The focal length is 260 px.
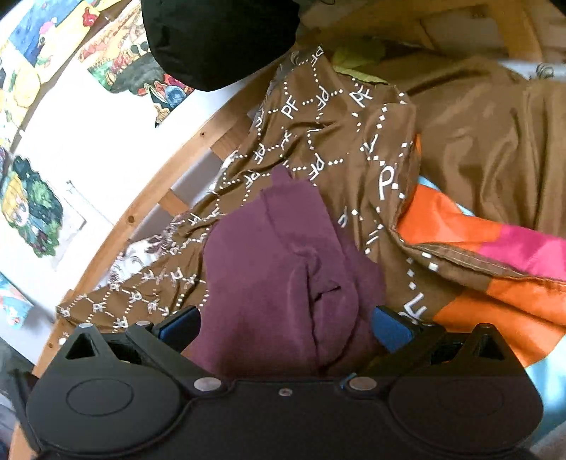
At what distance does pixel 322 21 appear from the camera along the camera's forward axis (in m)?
0.425

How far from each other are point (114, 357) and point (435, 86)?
0.350 meters

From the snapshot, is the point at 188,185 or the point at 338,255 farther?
the point at 188,185

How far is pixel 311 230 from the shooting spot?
23.2 centimetres

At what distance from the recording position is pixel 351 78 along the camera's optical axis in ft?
0.965

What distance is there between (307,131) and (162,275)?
390 millimetres

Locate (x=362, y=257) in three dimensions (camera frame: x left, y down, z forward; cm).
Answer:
(-6.0, 1.1, 20.1)

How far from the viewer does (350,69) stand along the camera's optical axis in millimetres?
307

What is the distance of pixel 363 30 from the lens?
0.341 m

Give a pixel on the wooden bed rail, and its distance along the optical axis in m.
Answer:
(117, 226), 0.592 m

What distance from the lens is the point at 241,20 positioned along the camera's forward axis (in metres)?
0.258

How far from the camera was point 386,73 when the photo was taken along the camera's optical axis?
0.881 ft

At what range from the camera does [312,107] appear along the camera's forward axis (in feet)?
1.142

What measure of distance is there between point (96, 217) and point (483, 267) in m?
0.830

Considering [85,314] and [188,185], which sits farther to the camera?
[188,185]

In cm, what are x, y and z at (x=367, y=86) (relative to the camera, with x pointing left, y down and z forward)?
(-10.2, -19.8, 27.9)

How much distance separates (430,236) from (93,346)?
17.2 centimetres

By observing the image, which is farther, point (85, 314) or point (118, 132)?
point (118, 132)
